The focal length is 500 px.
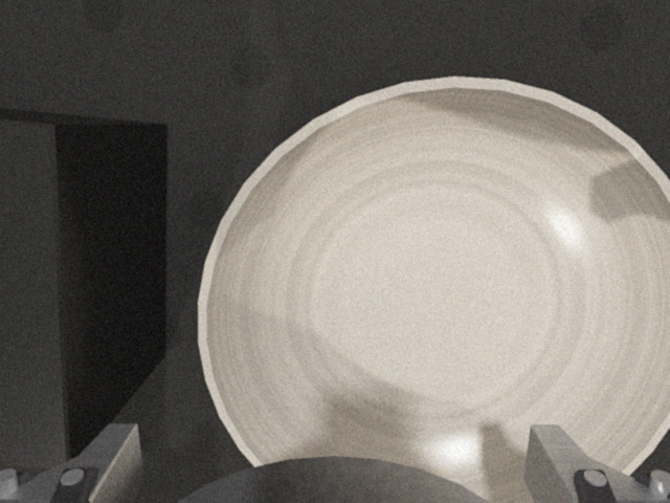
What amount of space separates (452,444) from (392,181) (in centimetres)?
11.1

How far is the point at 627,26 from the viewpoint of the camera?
0.175m

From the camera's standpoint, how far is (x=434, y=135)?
171 millimetres

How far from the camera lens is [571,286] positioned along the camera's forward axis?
0.191m

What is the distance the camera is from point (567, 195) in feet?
0.578

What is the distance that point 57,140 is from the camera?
121 millimetres

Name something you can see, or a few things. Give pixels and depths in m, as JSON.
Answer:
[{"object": "bowl", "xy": [444, 287], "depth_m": 0.198}]

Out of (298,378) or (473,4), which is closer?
(473,4)

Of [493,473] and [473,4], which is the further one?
[493,473]

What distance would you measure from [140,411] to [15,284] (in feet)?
0.368

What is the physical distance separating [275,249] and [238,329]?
0.106ft

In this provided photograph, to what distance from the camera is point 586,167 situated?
16.6 cm

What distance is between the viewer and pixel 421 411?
21.1cm

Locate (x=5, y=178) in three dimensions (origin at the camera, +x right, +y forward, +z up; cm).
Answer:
(-8.0, 12.2, 1.8)

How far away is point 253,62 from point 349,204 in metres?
0.063

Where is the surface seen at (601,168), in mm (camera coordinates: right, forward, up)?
(86, 162, 27)

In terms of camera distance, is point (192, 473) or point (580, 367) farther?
point (192, 473)

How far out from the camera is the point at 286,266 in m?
0.190
